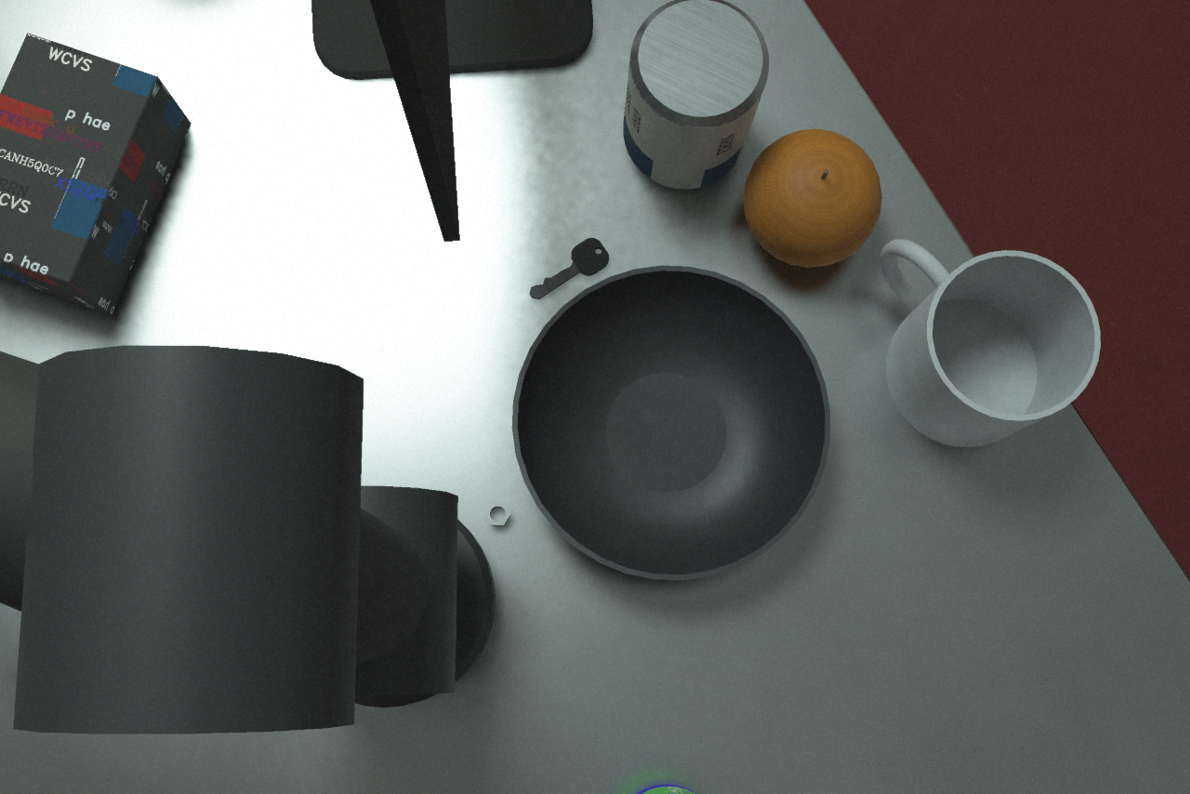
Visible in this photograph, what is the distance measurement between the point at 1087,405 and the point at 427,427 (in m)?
1.041

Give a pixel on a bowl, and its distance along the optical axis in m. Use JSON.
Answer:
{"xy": [671, 422], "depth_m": 0.816}

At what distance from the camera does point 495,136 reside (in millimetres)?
850

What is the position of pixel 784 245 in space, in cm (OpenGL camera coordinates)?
(10.6, 8.5, -78.9)

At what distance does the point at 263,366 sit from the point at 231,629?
67 mm

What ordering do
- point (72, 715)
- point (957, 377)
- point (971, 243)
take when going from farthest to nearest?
point (971, 243) > point (957, 377) > point (72, 715)

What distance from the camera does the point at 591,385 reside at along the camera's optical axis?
2.680 feet

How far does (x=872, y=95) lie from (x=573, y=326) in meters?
1.000

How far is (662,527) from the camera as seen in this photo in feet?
2.625

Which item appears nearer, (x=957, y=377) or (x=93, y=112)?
(x=93, y=112)

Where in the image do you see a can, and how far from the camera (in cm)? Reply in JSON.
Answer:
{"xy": [693, 91], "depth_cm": 74.0}

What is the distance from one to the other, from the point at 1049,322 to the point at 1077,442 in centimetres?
8.0

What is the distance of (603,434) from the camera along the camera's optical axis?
81.4 centimetres

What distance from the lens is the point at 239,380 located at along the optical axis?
358 millimetres

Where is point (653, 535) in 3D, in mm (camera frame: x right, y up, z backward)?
(33, -79, -796)

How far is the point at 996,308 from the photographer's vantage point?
83.2 cm

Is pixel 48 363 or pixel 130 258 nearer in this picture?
pixel 48 363

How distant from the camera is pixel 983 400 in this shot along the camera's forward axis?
0.822 m

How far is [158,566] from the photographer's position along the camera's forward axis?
0.345 m
